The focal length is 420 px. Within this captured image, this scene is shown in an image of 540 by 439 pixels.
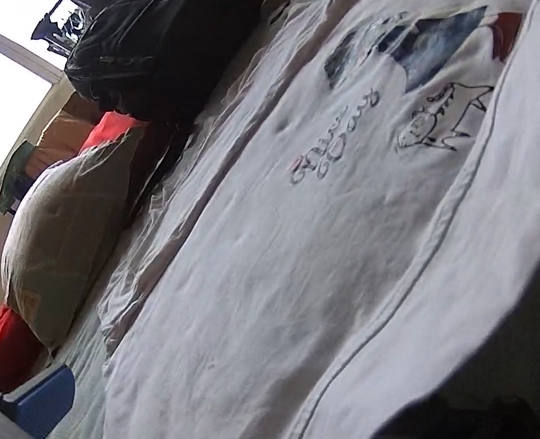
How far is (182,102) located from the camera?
71.4cm

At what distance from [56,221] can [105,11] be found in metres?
0.50

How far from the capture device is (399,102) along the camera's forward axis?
20.8 centimetres

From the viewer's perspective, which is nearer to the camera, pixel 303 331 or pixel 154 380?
pixel 303 331

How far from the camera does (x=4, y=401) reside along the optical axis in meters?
0.08

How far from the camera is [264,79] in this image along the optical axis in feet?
1.44

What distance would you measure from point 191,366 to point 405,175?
0.495 feet

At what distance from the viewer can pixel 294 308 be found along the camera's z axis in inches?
7.17

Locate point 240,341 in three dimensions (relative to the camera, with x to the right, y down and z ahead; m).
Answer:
(-0.014, 0.060, 0.198)

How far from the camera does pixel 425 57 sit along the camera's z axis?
0.21 metres

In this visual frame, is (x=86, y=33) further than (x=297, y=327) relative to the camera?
Yes

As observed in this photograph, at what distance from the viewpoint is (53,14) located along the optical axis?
1681 millimetres

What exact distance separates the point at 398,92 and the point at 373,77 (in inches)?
1.48

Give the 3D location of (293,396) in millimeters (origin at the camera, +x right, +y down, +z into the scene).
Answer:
(10, 66, 148)

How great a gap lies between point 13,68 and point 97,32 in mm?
1961

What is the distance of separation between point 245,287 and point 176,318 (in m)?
0.08

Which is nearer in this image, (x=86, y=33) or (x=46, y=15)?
(x=86, y=33)

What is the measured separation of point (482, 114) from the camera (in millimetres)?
155

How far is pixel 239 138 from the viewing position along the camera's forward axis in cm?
37.5

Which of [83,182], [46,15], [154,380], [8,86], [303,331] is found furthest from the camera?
[8,86]

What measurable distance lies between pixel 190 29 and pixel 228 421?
674 mm

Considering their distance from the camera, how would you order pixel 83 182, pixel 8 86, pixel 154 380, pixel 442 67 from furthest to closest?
pixel 8 86
pixel 83 182
pixel 154 380
pixel 442 67

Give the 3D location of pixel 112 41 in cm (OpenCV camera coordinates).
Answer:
(-28.8, -35.3, 71.6)
